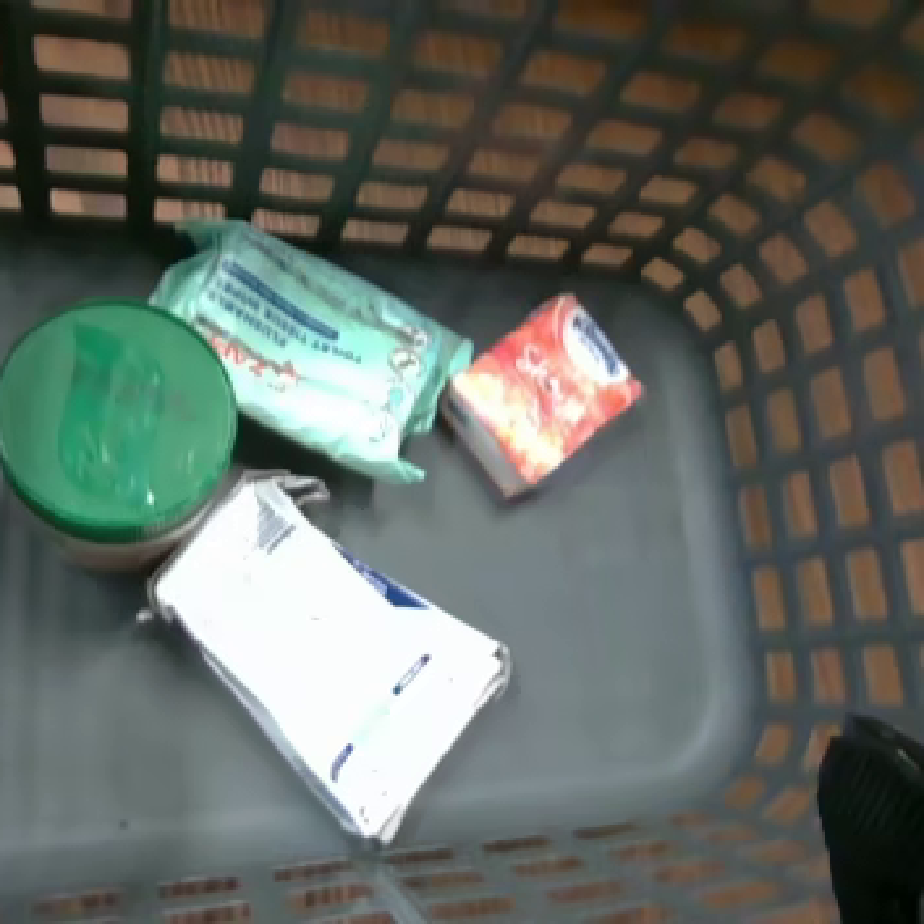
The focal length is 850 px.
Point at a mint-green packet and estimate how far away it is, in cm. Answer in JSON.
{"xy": [341, 362], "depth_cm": 31.9}
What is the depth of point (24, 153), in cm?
27.9
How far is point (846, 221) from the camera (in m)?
0.31
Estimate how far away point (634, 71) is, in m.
0.26
